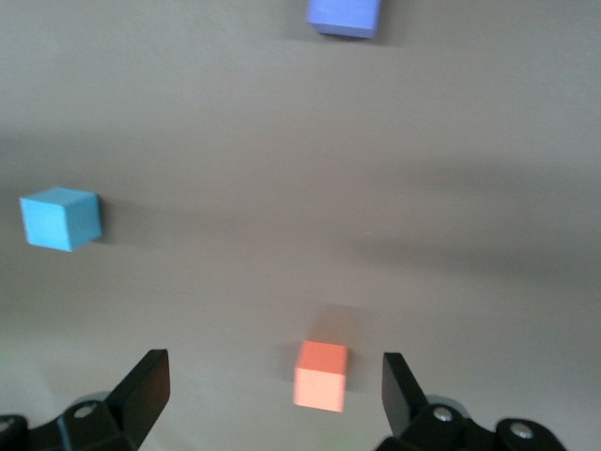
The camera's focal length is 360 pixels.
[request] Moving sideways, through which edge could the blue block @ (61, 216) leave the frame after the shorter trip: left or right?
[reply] left
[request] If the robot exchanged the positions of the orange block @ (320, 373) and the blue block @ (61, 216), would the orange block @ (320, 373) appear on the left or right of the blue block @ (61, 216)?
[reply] left
